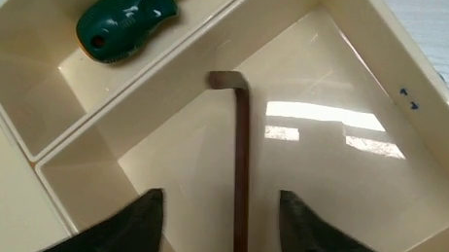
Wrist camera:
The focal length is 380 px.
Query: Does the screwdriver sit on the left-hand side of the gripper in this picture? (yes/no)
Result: yes
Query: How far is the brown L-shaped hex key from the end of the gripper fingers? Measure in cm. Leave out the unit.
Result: 8.8
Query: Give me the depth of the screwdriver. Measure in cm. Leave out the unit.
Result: 21.1
